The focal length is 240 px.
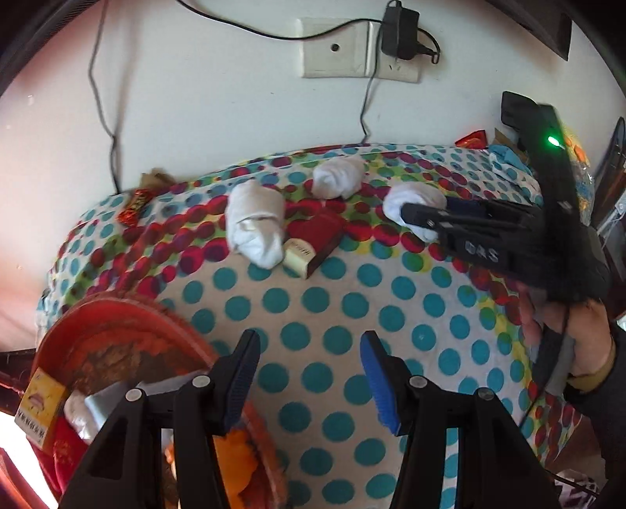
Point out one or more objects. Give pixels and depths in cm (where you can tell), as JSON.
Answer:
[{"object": "yellow box", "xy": [38, 407]}, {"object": "red tray", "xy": [117, 336], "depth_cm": 17.8}]

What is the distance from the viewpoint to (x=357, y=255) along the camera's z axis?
224mm

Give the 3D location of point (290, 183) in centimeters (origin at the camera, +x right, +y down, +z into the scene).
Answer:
(-2.2, -10.6, 27.9)

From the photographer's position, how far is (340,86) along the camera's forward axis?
0.240 meters

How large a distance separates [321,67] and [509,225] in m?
0.258

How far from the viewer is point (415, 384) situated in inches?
2.82

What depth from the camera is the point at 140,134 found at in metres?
0.215

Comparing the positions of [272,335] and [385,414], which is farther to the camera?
[272,335]

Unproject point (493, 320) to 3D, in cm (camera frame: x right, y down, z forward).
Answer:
(18.4, 5.0, 18.3)

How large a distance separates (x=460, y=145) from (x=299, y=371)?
46.6cm

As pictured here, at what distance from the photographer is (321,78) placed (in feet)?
0.741

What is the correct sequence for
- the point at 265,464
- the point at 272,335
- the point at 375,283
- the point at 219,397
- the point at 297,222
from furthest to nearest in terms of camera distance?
the point at 297,222
the point at 375,283
the point at 272,335
the point at 265,464
the point at 219,397

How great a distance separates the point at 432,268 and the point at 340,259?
9.4 centimetres

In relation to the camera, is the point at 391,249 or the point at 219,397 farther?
the point at 391,249

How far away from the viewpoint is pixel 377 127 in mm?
305

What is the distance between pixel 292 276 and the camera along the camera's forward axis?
214 mm

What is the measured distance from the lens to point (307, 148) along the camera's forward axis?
31.5cm

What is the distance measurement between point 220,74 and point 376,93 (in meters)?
0.204
